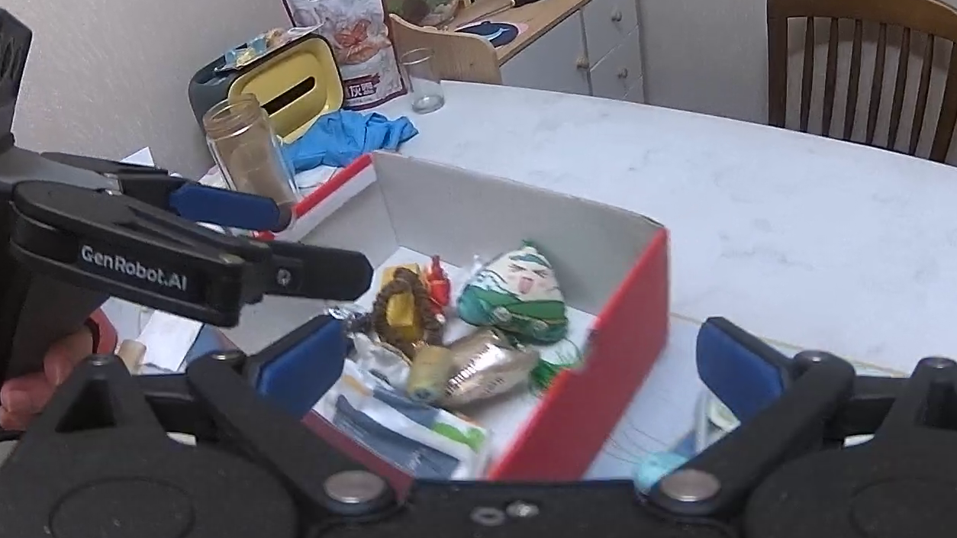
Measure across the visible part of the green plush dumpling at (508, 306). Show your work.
Physical size ≈ 6.9 cm
Edge pixels: (470, 323), (558, 285)
Apparent size = sqrt((558 - 470)^2 + (323 - 285)^2) = 96 px
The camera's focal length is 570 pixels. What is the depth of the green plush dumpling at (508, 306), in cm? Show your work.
Distance from the camera = focal length * physical size / apparent size = 570 * 6.9 / 96 = 41.0 cm
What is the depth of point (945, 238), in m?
0.416
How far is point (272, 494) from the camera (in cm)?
5.1
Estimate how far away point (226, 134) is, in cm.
45.5
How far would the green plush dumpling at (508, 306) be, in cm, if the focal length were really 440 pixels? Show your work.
Distance from the camera = focal length * physical size / apparent size = 440 * 6.9 / 96 = 31.6 cm
